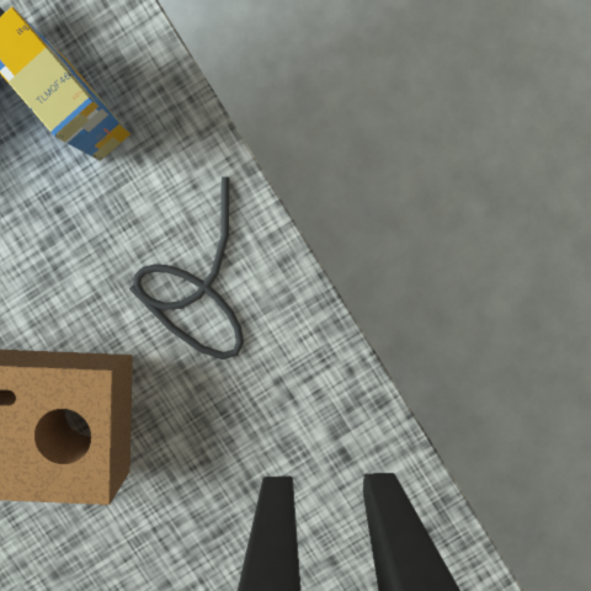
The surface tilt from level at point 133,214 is 0°.
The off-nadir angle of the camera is 5°.
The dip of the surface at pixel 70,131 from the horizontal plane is 89°.
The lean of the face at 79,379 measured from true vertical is 90°.
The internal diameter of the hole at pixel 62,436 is 0.04 m.
